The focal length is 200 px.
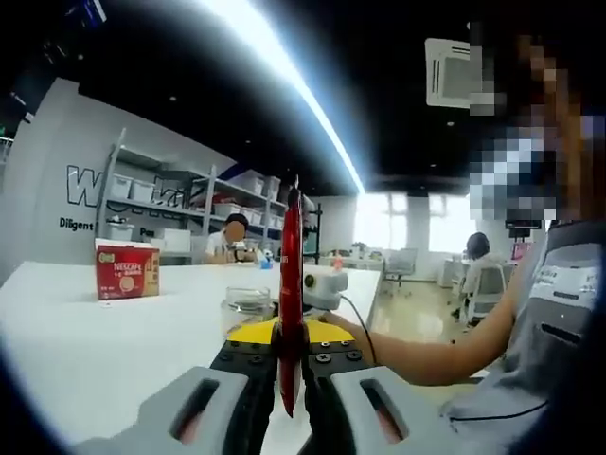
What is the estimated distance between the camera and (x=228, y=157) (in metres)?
3.742

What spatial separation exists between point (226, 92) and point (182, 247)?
205.6 centimetres

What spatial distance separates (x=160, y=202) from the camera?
90.41 inches

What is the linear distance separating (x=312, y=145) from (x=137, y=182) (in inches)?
111.56

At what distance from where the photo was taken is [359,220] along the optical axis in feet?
16.575

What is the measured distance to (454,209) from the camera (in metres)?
3.876

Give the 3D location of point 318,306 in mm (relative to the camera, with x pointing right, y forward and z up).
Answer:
(36, 312, -125)

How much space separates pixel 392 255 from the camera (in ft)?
13.085

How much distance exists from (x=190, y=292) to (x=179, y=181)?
2.694m

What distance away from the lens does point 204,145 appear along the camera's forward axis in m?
3.145

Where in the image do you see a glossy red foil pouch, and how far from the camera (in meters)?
[291, 283], 0.099 meters

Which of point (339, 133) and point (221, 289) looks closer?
point (221, 289)

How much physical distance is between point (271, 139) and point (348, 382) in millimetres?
3563

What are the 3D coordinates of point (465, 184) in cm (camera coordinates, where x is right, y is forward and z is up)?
(417.7, 353.6, 113.8)

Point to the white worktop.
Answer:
(114, 332)

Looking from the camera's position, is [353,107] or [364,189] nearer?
[353,107]

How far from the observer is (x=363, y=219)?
500.3cm

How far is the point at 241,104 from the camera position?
2.210 metres

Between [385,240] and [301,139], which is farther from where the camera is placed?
[385,240]
